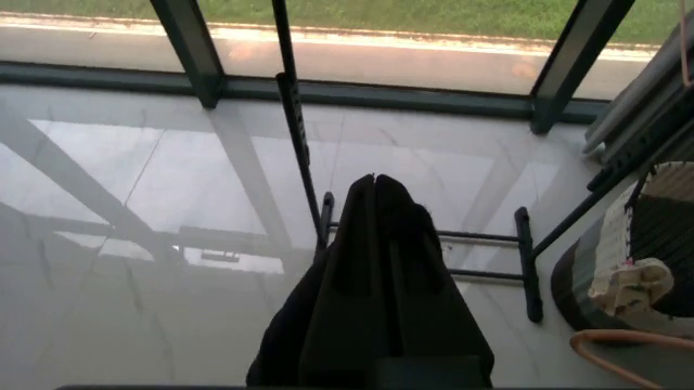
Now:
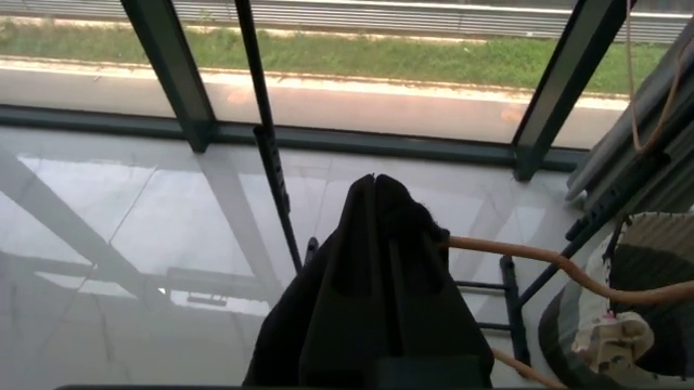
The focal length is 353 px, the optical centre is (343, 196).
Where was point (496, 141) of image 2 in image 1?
[513, 92]
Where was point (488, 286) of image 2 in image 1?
[501, 238]
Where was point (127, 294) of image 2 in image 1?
[144, 252]
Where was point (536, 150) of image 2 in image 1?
[556, 101]
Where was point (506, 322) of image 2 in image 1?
[519, 272]
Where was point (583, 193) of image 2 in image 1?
[602, 145]
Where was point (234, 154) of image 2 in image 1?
[244, 109]
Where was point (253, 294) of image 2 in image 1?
[266, 251]
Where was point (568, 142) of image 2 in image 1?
[588, 93]
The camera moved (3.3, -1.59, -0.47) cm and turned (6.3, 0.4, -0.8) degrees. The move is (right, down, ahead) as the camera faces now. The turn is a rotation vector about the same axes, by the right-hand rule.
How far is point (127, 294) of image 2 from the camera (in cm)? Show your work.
In image 1: (144, 252)
Lens distortion: small
With the camera's turn undone = (144, 252) rotated by (-6.3, -0.4, 0.8) degrees = (135, 290)
Disparity in x = 135 − 127 = 8 px, too small to triangulate
Depth by eye ≈ 90.1 cm
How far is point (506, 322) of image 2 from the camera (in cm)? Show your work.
In image 1: (519, 272)
Lens distortion: small
With the camera's turn undone = (519, 272) rotated by (-6.3, -0.4, 0.8) degrees = (520, 316)
Disparity in x = 520 − 506 = 14 px
Pixels from centre = 520 − 343 = 177 px
Depth = (focal length × move right − pixels from centre × move ahead) ÷ disparity = (353 × 3.3 − 177 × (-0.47)) ÷ 14 = (1164.9 − (-83.19)) ÷ 14 = 1248.09 ÷ 14 = 89.1 cm
